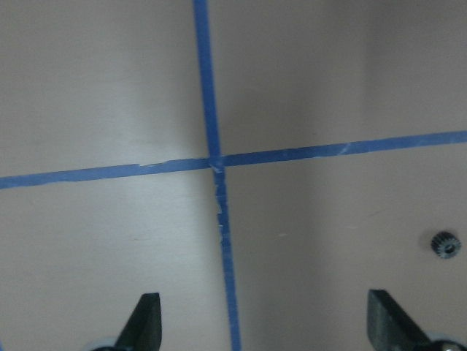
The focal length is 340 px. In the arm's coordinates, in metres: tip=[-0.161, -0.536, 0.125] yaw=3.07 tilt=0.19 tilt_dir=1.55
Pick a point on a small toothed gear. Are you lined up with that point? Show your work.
Small toothed gear: at (446, 245)
Spot straight below the gripper: (248, 196)
Gap right in the picture ≈ 0.177 m
Gap up in the picture ≈ -0.049 m
Picture right, in the arm's axes = (cos(yaw), sin(yaw)) = (cos(3.07), sin(3.07)) = (-0.997, 0.072)
Picture up, in the arm's axes = (-sin(yaw), cos(yaw)) = (-0.072, -0.997)
Move = gap right · picture right + gap up · picture up = 0.177 · (-0.997, 0.072) + (-0.049) · (-0.072, -0.997) = (-0.173, 0.062) m
Target = tip + move = (-0.161, -0.536) + (-0.173, 0.062) = (-0.334, -0.474) m
Length of the move = √((-0.173)² + 0.062²) = 0.184 m
Lined up (within 0.02 m)? 0.184 ≥ 0.02, so no
